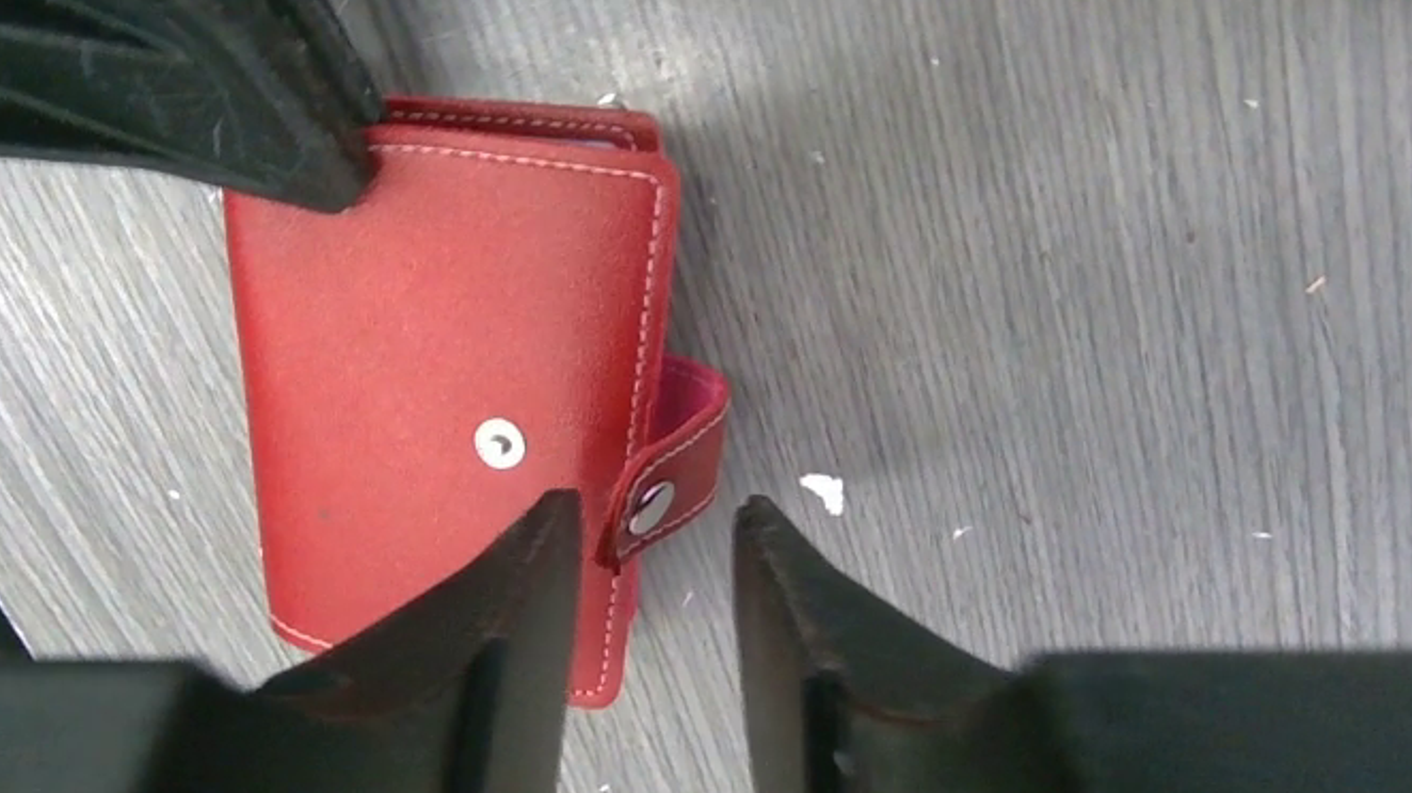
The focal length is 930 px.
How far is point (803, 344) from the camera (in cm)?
16.8
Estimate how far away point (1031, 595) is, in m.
0.182
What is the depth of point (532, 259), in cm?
14.3
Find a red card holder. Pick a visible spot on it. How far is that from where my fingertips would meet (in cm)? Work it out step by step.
Where the fingertips would meet: pixel (650, 513), depth ≈ 14.9 cm
Red card holder: pixel (451, 310), depth ≈ 14.9 cm
Forward = object depth − fingertip depth = 14.9 − 14.9 = 0.0 cm
Right of the fingertips ≈ -3.2 cm
Down from the fingertips ≈ -3.3 cm
Total distance = √(forward² + right² + down²) = √(0.0² + (-3.2)² + (-3.3)²) = 4.6 cm
